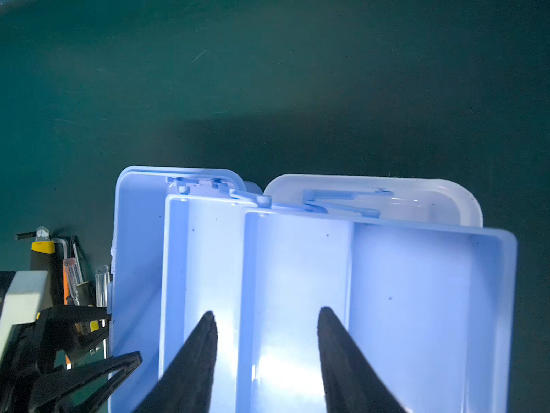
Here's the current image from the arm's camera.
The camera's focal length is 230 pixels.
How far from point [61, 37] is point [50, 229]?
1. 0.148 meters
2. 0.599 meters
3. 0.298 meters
3.
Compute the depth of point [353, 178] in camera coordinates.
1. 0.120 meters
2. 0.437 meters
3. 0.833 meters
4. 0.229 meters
4.
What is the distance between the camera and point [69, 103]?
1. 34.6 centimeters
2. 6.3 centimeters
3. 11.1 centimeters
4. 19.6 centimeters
1.
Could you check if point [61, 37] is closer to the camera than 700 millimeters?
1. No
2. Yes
2.
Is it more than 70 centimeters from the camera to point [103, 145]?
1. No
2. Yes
1.
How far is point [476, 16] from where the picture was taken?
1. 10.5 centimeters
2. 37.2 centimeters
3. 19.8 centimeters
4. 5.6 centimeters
3.
